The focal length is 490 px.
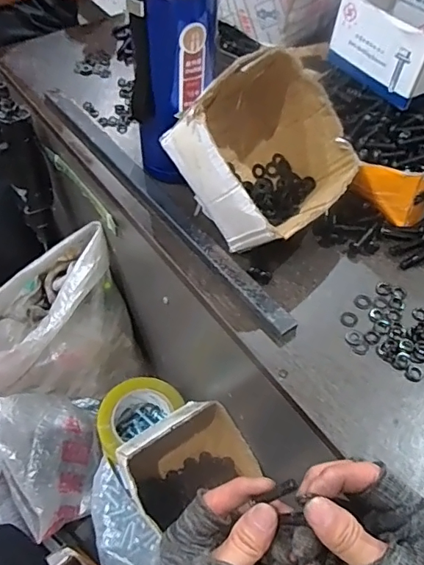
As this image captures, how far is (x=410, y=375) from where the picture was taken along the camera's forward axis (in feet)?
1.35

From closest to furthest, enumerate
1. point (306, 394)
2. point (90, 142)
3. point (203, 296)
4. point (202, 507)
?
point (202, 507), point (306, 394), point (203, 296), point (90, 142)

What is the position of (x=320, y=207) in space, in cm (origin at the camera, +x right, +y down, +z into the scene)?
(9.6, -6.6, 44.6)

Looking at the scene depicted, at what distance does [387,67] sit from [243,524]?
0.43m

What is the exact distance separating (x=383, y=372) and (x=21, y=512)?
0.70m

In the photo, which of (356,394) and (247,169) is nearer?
(356,394)

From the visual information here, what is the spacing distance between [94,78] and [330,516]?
2.031 ft

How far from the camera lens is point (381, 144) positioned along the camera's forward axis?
0.48 metres

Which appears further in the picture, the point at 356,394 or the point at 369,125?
the point at 369,125

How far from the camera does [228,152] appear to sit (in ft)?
1.65

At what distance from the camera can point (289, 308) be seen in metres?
0.45

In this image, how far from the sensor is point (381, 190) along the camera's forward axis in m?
0.50

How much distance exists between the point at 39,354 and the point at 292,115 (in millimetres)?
434

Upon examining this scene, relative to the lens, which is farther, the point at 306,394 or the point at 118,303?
the point at 118,303

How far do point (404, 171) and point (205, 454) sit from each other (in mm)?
397

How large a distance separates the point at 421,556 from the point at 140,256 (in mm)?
467

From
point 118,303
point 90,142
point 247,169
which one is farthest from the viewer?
point 118,303

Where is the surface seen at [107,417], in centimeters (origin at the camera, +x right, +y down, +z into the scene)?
(-13.7, 17.8, 63.1)

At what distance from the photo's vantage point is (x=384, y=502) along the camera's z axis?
0.30 m

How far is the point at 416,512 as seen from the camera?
296mm

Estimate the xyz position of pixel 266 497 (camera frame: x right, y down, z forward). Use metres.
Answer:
(0.037, 0.147, 0.329)

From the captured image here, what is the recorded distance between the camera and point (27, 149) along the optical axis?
0.65 meters

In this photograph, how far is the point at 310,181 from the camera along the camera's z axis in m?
0.53
